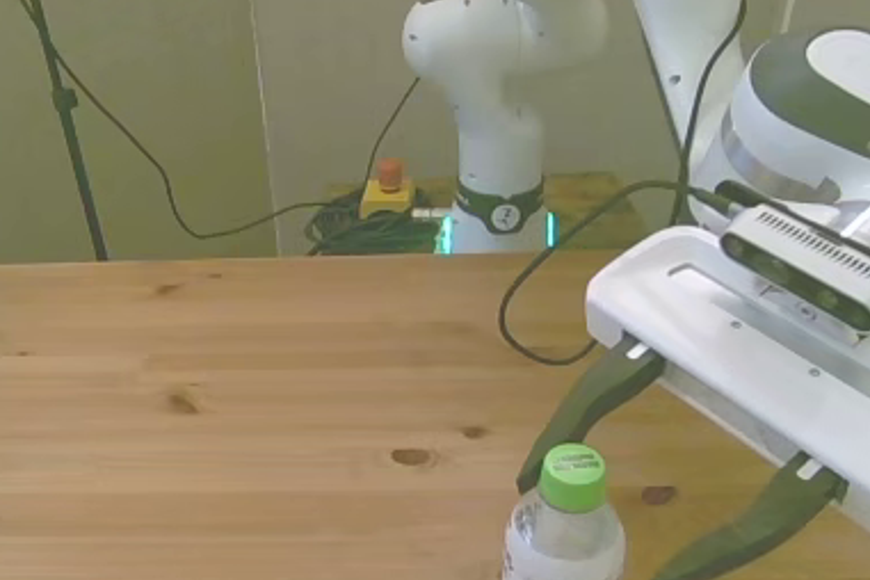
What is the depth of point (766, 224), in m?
0.471
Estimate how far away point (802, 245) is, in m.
0.449
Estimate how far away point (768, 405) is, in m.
0.419
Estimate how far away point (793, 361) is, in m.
0.431
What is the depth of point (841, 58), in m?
0.479
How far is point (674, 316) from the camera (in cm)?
46.7
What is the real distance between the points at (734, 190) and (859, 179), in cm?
7.6
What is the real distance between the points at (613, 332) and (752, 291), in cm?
7.3
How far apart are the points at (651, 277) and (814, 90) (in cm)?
12.6
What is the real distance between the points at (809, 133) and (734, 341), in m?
0.123
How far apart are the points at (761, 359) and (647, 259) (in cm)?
8.7
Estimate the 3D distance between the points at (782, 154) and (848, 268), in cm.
8.9
